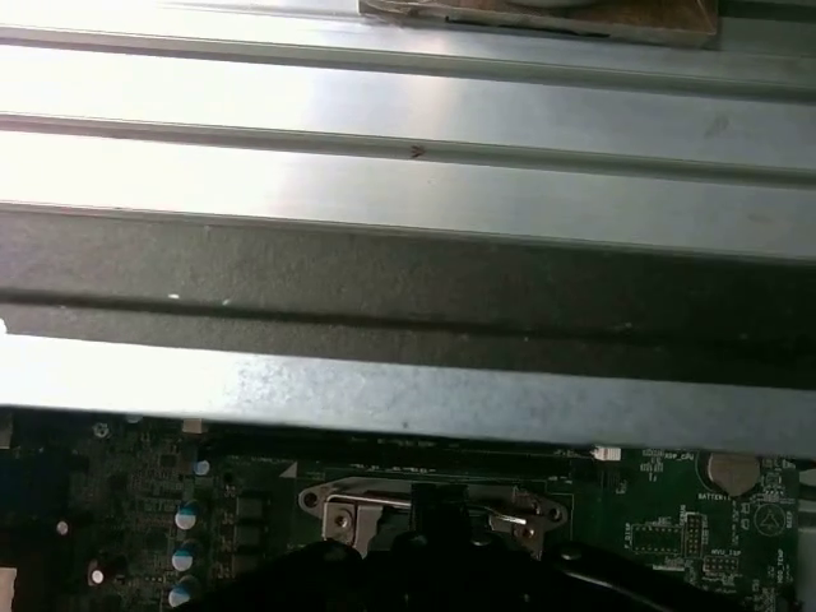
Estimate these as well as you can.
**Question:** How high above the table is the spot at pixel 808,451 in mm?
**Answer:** 170 mm

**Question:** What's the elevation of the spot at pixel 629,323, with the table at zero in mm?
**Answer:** 172 mm

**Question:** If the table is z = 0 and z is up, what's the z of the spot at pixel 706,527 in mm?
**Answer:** 20 mm

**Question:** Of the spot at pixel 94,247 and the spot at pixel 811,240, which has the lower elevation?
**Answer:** the spot at pixel 811,240

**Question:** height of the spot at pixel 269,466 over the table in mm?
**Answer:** 21 mm

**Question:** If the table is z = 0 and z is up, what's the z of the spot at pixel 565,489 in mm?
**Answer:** 21 mm

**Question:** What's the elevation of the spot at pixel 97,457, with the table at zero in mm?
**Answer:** 21 mm

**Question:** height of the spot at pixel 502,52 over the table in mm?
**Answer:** 0 mm

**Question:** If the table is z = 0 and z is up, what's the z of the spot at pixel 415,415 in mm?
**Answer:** 170 mm

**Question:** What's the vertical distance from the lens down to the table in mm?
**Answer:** 219 mm

